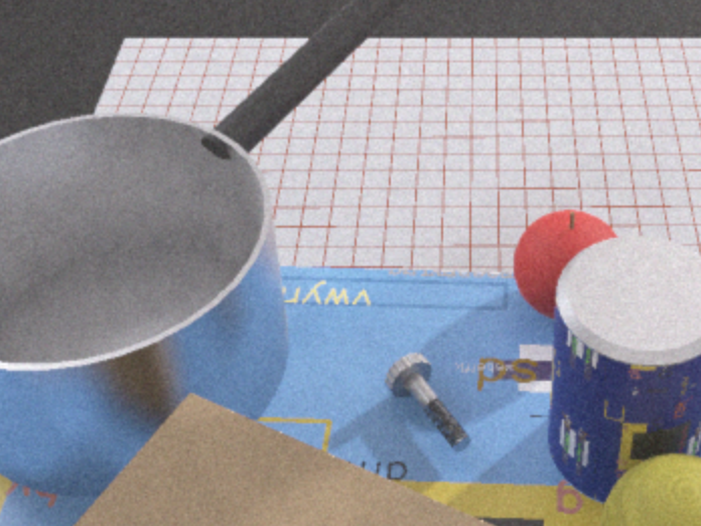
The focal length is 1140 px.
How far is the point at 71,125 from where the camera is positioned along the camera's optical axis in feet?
1.990

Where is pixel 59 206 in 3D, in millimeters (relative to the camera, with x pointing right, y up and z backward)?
(-154, 31, -636)

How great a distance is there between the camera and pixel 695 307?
459 mm

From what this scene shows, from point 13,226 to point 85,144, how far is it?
5.8cm

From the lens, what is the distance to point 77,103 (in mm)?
2101

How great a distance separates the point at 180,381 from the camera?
518 mm

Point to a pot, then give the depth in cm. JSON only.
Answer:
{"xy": [111, 271], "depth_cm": 65.6}

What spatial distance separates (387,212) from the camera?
0.678 metres

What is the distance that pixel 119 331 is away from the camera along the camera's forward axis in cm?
62.4

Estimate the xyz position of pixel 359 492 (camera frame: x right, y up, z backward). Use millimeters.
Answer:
(4, -88, -446)

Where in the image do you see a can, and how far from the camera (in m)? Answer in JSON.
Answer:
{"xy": [633, 357], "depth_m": 0.447}

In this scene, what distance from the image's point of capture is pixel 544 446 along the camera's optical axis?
55.1cm

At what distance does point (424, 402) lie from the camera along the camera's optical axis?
1.829 ft
